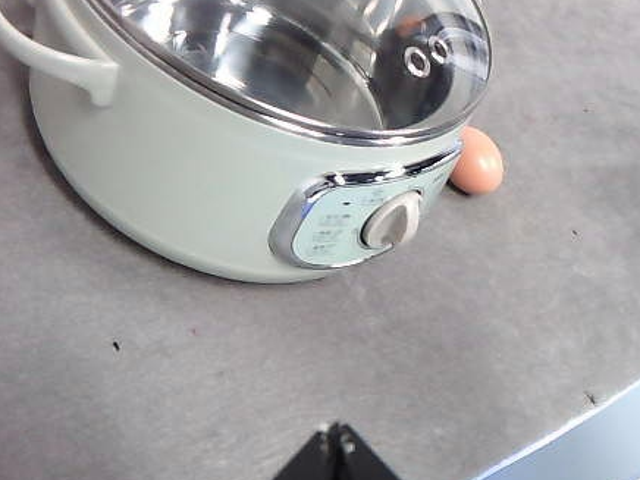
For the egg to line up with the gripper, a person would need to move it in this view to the left.
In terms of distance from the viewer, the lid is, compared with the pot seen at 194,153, farther.
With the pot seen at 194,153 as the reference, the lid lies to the right in the picture.
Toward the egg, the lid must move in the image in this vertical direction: down.
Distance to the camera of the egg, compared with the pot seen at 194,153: farther.
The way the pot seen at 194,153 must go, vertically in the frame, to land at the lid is up.
